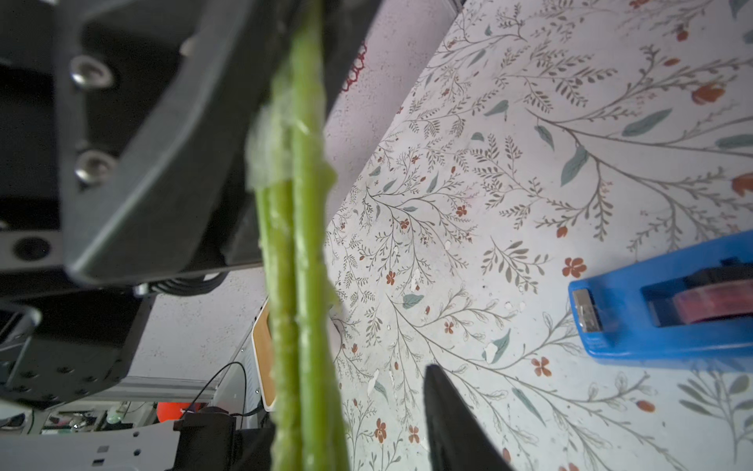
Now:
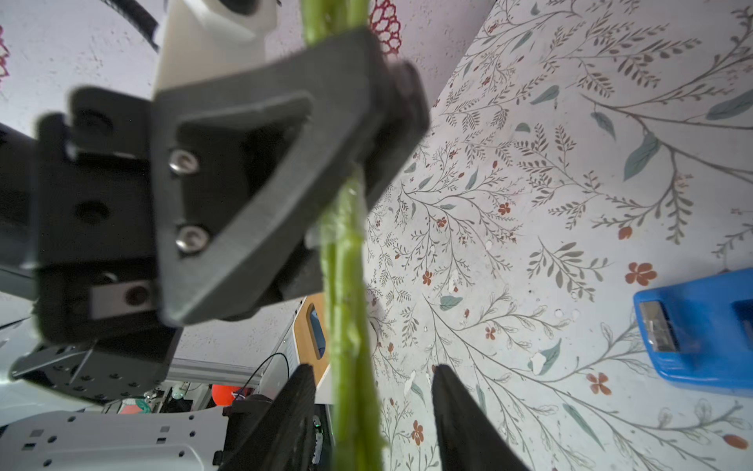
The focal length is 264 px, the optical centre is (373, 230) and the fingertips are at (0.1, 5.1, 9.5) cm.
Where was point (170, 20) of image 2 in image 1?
out of view
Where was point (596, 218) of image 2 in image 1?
[539, 219]
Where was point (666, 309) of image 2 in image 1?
[593, 295]
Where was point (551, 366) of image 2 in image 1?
[502, 354]
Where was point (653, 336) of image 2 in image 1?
[583, 320]
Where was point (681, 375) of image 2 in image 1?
[604, 352]
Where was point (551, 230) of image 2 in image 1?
[501, 230]
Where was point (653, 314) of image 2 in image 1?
[583, 300]
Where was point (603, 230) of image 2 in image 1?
[544, 230]
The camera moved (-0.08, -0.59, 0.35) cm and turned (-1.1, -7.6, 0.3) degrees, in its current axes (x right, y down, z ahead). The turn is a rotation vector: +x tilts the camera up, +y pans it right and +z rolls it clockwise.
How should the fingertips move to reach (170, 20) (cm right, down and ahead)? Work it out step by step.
In image 1: out of view, so can't triangulate
Depth by eye ≈ 9.5 cm
Right of the camera ≈ -7.4 cm
Down from the camera ≈ -7.1 cm
Offset = (right, down, depth) − fingertips = (-7.4, -7.1, 9.5) − (0.1, 5.1, 9.5) = (-7.5, -12.2, 0.0) cm
Between the fingers? no
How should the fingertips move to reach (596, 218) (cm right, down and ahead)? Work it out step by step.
In image 1: (539, 219)
Lens distortion: small
Corrected for the turn = (539, 219) rotated by (1.1, 7.6, -0.3) degrees = (593, 211)
Disparity in y = 211 − 218 = -7 px, too small to triangulate
Depth by eye ≈ 22.5 cm
Right of the camera ≈ 19.1 cm
Down from the camera ≈ -0.9 cm
Offset = (right, down, depth) − fingertips = (19.1, -0.9, 22.5) − (0.1, 5.1, 9.5) = (19.0, -6.0, 13.0) cm
Between the fingers? no
